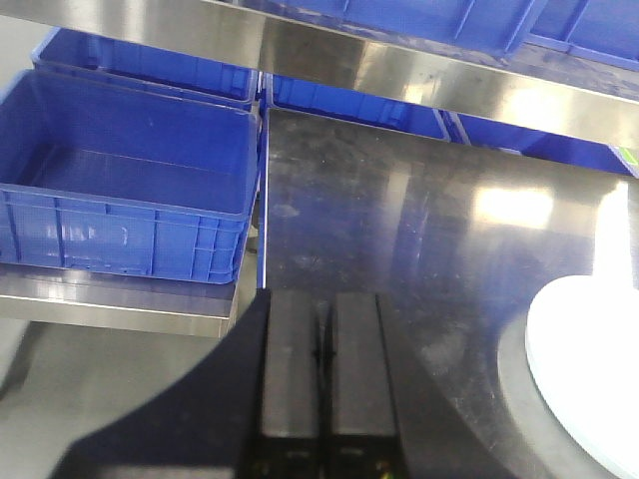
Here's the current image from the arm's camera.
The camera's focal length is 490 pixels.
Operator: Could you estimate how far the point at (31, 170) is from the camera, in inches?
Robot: 35.9 inches
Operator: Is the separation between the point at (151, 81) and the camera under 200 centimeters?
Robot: Yes
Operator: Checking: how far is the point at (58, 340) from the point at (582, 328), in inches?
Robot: 44.2 inches
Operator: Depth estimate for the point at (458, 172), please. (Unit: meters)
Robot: 0.545 meters
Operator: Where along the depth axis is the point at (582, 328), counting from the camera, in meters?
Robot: 0.385 meters
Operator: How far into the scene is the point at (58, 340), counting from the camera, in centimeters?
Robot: 115.1 centimeters
